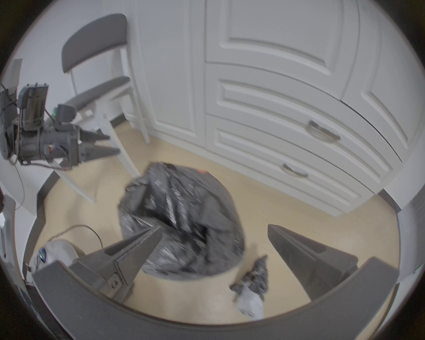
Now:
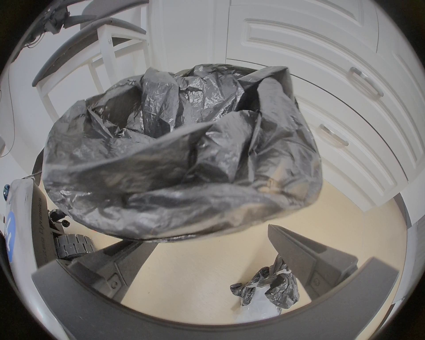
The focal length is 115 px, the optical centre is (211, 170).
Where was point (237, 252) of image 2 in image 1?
hidden
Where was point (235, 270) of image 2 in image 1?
[228, 273]
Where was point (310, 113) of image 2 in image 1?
[275, 156]
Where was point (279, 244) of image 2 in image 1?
on the gripper
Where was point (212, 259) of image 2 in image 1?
hidden
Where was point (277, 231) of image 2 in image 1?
on the gripper
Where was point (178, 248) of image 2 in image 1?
hidden
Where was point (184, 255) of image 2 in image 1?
hidden
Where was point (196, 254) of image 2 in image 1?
hidden
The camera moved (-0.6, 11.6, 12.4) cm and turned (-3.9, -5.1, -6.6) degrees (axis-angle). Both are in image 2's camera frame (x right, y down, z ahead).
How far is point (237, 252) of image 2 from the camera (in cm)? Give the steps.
Match in image 1: hidden, so can't triangulate
Estimated depth ≈ 22.2 cm
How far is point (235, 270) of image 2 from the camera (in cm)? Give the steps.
Match in image 1: (228, 273)
Lens distortion: too large to triangulate
Estimated depth ≈ 19.9 cm
